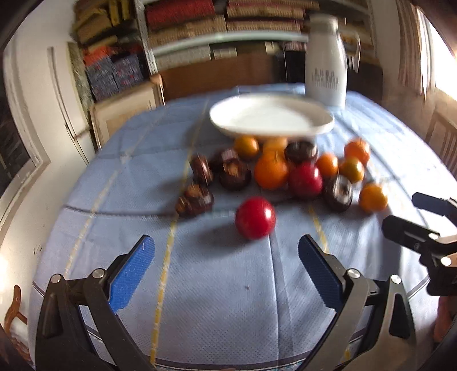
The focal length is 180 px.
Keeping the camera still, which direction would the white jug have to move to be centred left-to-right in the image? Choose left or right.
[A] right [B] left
B
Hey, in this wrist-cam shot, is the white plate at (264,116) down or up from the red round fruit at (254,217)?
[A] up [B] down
A
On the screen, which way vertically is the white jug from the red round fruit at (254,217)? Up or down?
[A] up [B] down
A
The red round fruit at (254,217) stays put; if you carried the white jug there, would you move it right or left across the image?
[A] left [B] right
A
